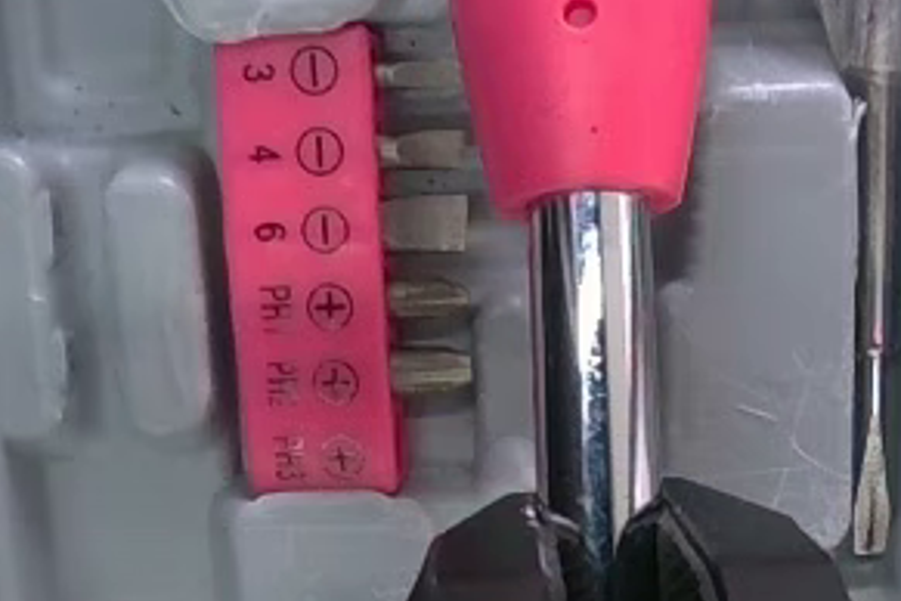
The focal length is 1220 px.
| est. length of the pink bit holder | 47mm |
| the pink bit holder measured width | 17mm |
